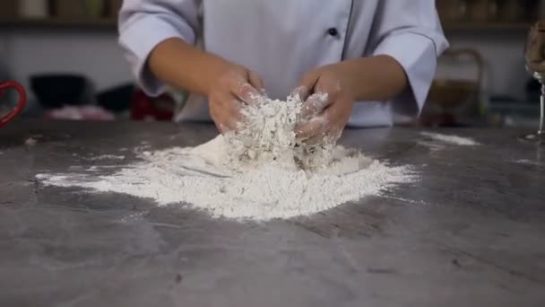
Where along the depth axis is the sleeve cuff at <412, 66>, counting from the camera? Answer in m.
1.329 meters.
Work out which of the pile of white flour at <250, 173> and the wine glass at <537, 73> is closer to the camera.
The pile of white flour.
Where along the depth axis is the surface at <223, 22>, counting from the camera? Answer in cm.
144.0 centimeters.
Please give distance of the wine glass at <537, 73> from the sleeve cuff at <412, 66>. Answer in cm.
18.2 centimeters.
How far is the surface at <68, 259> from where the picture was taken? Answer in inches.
33.4 inches.
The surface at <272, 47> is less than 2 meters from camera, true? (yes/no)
Yes.
